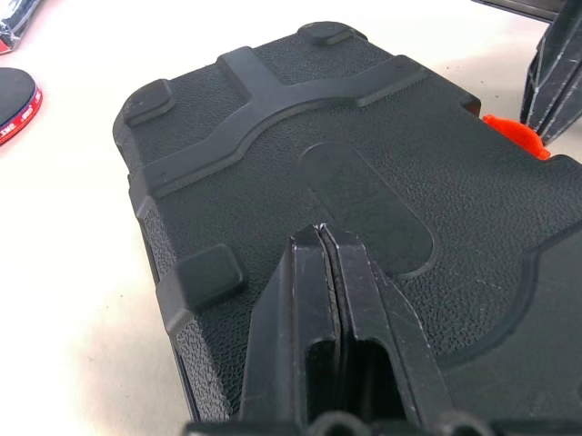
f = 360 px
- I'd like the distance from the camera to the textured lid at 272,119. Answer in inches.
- 6.1 in
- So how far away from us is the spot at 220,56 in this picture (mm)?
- 195 mm
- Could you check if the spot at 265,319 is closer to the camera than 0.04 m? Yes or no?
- no
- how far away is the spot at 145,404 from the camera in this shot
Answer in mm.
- 134 mm
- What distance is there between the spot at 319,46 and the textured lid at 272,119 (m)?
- 0.066 m
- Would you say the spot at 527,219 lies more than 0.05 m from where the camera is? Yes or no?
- yes
